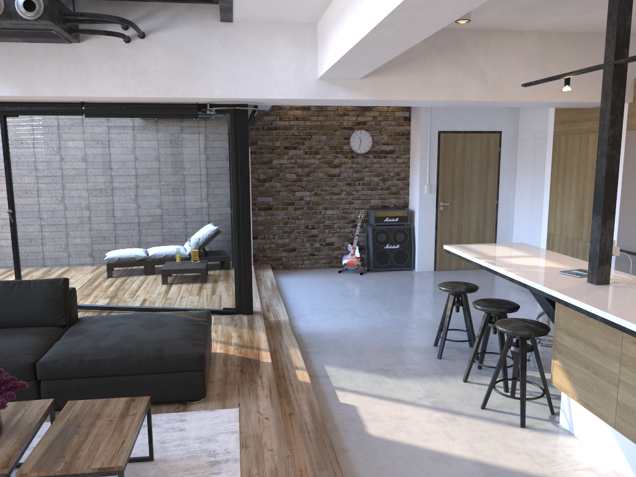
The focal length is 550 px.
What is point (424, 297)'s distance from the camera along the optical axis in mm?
6956

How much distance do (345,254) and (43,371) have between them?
5.56 metres

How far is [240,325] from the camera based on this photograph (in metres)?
5.15

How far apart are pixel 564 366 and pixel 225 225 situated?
3.30m

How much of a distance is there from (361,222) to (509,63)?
161 inches

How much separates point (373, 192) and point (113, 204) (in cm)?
429

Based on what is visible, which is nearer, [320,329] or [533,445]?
[533,445]

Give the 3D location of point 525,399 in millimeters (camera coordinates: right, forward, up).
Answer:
(1367, 3623, -1004)

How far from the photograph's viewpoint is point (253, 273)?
7.45 metres

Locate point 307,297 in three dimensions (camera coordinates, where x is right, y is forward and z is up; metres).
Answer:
(-0.14, 6.95, -0.64)

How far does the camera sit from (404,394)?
13.5ft

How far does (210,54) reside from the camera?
4.59 metres

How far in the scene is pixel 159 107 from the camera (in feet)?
16.4

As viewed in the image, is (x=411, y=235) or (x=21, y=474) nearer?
(x=21, y=474)

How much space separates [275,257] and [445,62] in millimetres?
4495

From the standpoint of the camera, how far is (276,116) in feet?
27.1

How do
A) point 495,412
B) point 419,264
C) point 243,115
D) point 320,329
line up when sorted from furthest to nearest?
point 419,264 > point 320,329 > point 243,115 > point 495,412

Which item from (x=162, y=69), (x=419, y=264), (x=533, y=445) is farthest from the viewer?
(x=419, y=264)

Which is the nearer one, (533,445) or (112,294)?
(533,445)

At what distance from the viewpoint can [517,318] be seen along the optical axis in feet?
12.7

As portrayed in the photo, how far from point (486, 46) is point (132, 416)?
4219 mm

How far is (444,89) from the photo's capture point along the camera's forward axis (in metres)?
4.93

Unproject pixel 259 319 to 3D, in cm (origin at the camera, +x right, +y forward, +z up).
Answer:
(-57, 535, -70)
